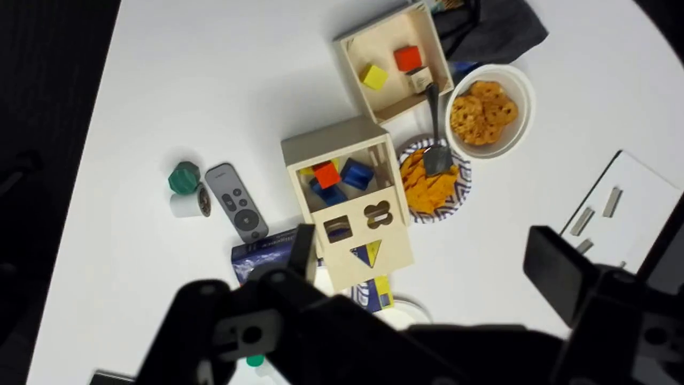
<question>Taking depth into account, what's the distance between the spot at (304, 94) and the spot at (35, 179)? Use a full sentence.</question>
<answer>Going straight from the spot at (304, 94) to the spot at (35, 179) covers 1141 mm.</answer>
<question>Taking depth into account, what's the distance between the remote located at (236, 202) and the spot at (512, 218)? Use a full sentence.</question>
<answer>Going straight from the remote located at (236, 202) to the spot at (512, 218) covers 514 mm.</answer>
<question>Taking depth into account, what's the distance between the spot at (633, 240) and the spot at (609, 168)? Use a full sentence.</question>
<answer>Going straight from the spot at (633, 240) to the spot at (609, 168) covers 192 mm.</answer>
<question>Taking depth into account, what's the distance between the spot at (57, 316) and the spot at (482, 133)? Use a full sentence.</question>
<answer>Going straight from the spot at (57, 316) to the spot at (482, 133) covers 755 mm.</answer>
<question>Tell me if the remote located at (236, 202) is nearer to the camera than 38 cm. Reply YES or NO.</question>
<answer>NO</answer>
